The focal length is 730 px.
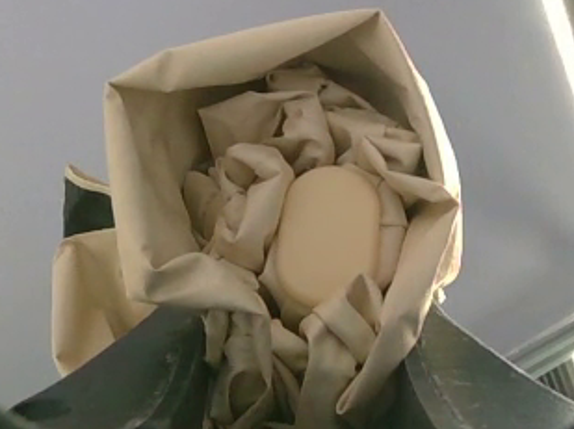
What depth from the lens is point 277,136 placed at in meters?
0.12

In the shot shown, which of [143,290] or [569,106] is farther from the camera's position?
[569,106]

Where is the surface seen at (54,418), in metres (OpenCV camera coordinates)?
(-0.022, 0.020, 0.071)

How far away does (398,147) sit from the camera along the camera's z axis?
0.374 feet

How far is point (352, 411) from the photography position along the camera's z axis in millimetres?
105

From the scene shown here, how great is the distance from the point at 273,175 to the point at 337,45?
25mm

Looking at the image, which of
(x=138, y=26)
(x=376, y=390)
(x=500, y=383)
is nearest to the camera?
(x=500, y=383)

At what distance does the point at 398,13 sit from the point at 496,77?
151mm

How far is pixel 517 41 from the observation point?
2.890 ft

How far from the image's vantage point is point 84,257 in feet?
0.44

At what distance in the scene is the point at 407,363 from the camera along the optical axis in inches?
3.63

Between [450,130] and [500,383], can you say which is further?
[450,130]

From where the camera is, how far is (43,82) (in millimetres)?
799

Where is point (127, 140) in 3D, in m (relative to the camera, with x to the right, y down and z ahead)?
(-0.025, -0.012, 0.111)

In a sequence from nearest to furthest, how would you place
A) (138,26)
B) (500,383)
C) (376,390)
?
(500,383) < (376,390) < (138,26)

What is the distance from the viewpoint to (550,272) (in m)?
0.95

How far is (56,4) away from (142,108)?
0.74m

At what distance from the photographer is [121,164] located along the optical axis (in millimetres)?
111

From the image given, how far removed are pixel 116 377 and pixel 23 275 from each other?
0.81 m

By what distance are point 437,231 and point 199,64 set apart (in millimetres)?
45

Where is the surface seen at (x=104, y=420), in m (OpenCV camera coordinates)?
(-0.017, 0.019, 0.069)

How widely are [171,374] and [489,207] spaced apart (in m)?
0.88
